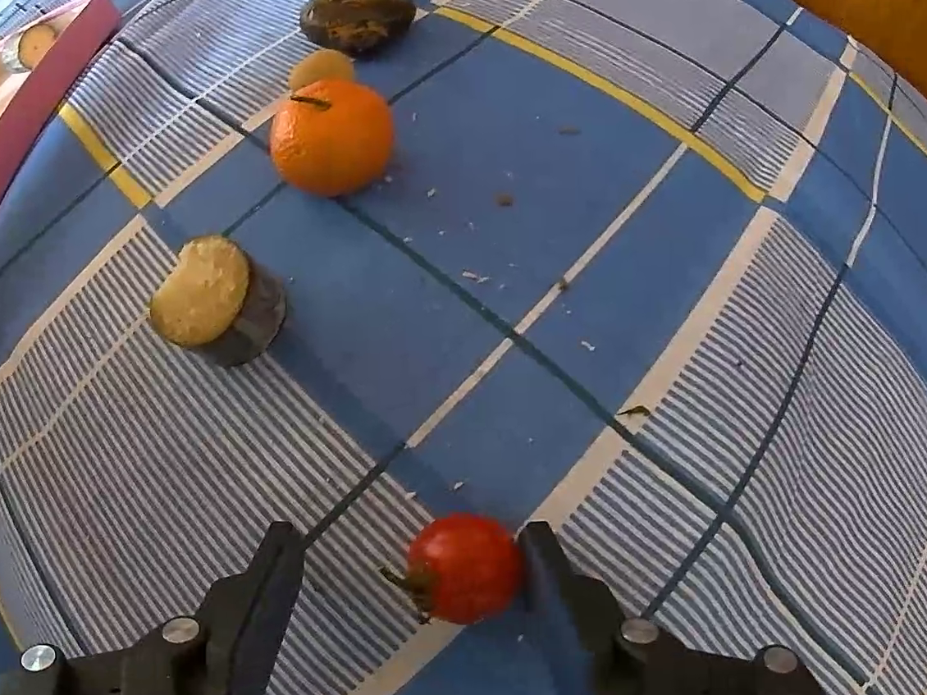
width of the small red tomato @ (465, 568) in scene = 28 millimetres
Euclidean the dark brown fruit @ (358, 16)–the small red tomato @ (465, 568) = 202 millimetres
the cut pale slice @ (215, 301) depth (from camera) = 126 millimetres
